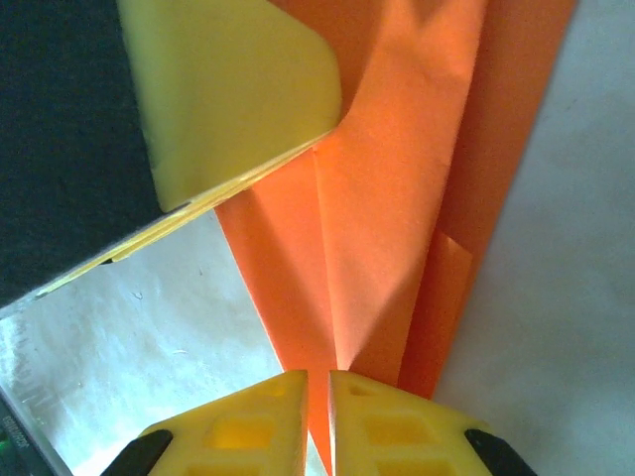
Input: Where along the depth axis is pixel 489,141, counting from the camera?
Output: About 7.2 centimetres.
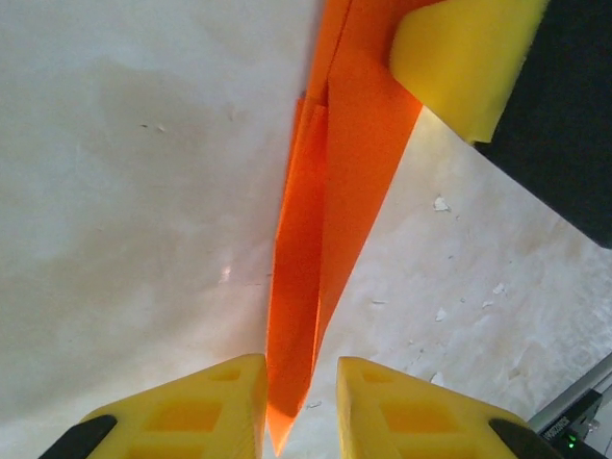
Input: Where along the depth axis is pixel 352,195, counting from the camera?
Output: About 12.1 centimetres.
